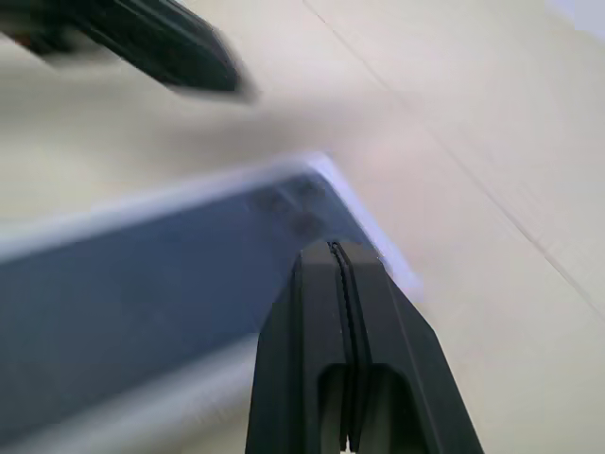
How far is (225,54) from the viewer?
15.1 centimetres

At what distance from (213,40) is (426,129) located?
0.185 metres

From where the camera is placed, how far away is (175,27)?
141 mm

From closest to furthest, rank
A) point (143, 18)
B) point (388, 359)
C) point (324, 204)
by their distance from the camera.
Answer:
point (388, 359) → point (143, 18) → point (324, 204)

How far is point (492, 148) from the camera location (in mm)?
278

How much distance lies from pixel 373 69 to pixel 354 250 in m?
0.281

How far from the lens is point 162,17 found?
0.459 ft

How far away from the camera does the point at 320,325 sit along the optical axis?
2.47 inches

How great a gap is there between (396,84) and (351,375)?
29.8 centimetres

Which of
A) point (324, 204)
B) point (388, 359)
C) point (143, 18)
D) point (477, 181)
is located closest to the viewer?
point (388, 359)

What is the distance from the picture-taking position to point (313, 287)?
0.229 feet

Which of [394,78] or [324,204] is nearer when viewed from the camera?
[324,204]

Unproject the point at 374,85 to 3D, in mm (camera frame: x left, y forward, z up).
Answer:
(-64, 305, 116)

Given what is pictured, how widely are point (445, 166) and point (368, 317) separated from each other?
0.719 ft

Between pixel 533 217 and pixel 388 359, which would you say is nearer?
pixel 388 359

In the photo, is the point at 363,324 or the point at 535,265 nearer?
the point at 363,324

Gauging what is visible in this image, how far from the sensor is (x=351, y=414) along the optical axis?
0.209 feet

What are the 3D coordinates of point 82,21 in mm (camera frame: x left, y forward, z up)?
(80, 138, 77)

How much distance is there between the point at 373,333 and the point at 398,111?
0.849ft

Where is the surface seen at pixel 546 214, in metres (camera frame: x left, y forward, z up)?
(-0.165, 0.244, 0.008)

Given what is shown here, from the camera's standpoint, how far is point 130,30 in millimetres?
140

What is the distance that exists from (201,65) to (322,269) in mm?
112

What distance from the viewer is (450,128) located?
0.936 feet
